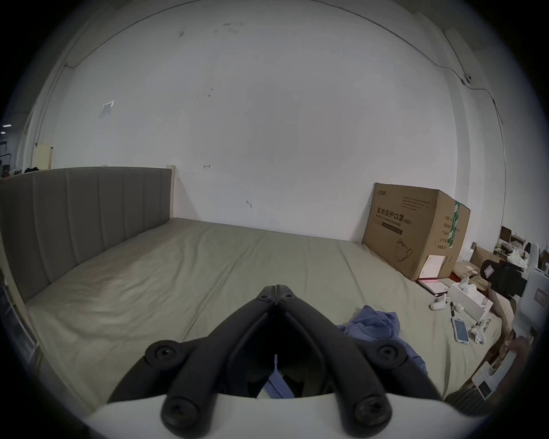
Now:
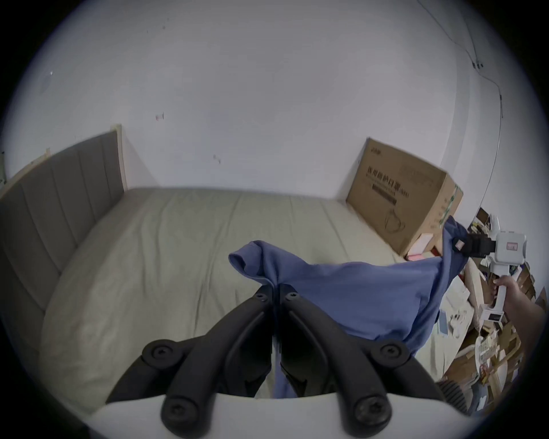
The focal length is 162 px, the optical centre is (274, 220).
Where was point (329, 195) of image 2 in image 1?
[345, 238]
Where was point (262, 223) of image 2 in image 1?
[281, 251]
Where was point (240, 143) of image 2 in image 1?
[267, 192]
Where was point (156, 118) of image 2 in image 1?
[204, 166]
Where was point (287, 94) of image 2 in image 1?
[303, 152]
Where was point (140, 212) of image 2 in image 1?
[183, 232]
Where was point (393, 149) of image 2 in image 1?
[394, 186]
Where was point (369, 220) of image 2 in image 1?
[381, 255]
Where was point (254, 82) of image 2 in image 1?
[277, 144]
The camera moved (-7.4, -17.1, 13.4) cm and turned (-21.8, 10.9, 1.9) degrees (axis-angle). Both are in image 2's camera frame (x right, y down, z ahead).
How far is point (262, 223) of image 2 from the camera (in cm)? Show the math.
Same point in image 1: (281, 251)
Lens distortion: small
Without the rotation = (281, 251) rotated by (21.8, -10.9, -1.9) degrees = (250, 189)
Shift in y = 189 - 223 = -34 px
Pixels from centre = 189 - 220 = -31 px
Depth = (focal length × move down - pixels from centre × move ahead) / shift = (162 × (-17.1) - (-31) × 13.4) / (-34) = (-2770.2 - (-415.4)) / (-34) = -2354.8 / (-34) = 69.3 cm
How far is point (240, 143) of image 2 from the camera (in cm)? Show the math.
Same point in image 1: (267, 192)
Lens distortion: too large to triangulate
Depth by eye ≈ 78.0 cm
